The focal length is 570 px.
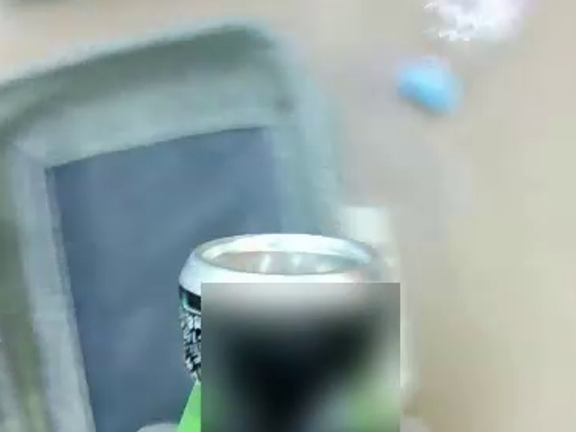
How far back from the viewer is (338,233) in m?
0.273

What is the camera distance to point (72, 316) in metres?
0.365

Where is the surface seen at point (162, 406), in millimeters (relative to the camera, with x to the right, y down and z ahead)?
(-83, 126, 355)

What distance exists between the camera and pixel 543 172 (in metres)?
0.341

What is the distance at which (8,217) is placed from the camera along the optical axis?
1.153ft

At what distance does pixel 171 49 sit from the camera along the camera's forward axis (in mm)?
300

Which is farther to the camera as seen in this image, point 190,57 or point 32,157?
point 32,157

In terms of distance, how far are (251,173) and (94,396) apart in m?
0.187

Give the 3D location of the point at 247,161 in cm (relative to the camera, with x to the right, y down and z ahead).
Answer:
(-2.6, -3.5, 35.4)

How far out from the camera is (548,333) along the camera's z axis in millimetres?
338

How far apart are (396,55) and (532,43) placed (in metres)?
0.095

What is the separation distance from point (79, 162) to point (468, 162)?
0.257 m

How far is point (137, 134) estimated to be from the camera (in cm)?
36.1

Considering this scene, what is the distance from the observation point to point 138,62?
0.310m

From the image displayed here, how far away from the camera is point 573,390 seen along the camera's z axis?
33.5cm

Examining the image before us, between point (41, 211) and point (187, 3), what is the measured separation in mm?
175

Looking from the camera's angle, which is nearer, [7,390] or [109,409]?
[7,390]

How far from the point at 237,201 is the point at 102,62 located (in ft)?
0.394

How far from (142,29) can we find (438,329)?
28.2cm

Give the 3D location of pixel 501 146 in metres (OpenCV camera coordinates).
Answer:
(0.137, -0.045, 0.344)
